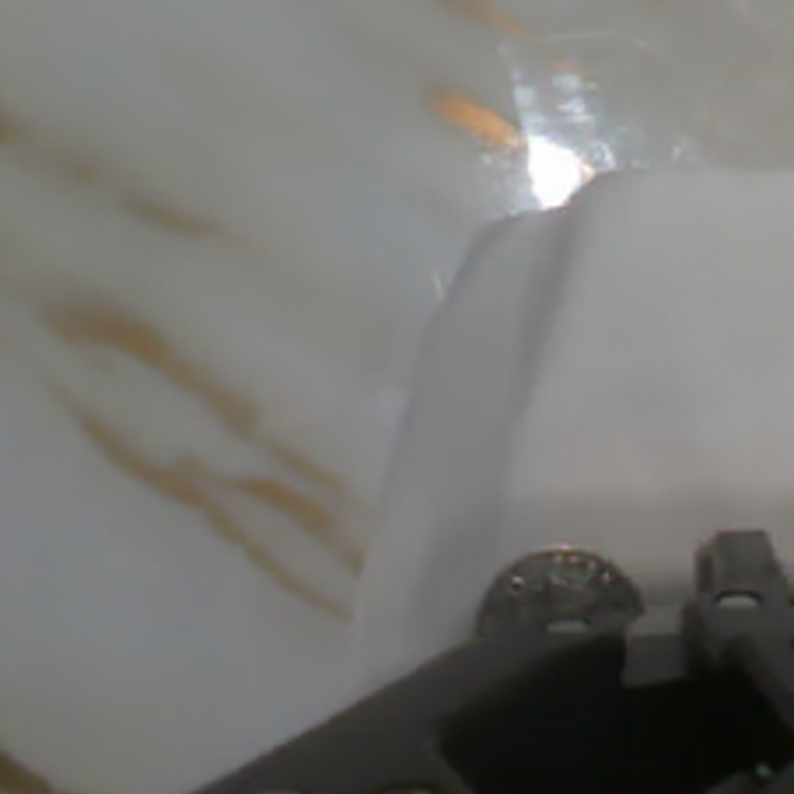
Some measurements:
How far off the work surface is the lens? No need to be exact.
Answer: approximately 0.28 m
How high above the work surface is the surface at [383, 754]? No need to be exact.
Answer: approximately 0.17 m
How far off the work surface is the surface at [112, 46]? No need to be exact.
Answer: approximately 0.00 m
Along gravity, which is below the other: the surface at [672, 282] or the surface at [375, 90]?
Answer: the surface at [375, 90]
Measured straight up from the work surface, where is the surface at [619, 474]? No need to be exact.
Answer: approximately 0.05 m
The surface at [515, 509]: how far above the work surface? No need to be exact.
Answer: approximately 0.05 m
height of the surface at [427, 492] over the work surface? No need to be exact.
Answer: approximately 0.03 m
